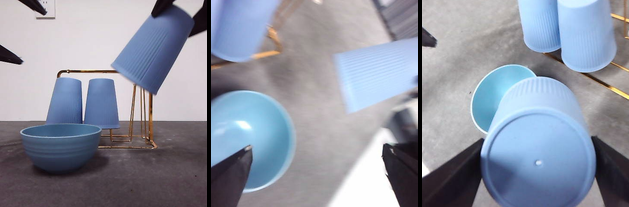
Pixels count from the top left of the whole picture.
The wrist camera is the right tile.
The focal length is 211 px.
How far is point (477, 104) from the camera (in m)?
0.34
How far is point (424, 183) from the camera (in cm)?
7.7
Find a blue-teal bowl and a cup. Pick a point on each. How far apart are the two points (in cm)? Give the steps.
Blue-teal bowl: at (494, 97), depth ≈ 36.9 cm
Cup: at (539, 147), depth ≈ 9.8 cm
Gap in the image plane ≈ 7.9 cm
Depth gap = 36.9 - 9.8 = 27.1 cm
Distance = √(gap in the image plane² + depth gap²) = √(7.9² + 27.1²) = 28.2 cm
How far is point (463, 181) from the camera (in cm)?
9.2
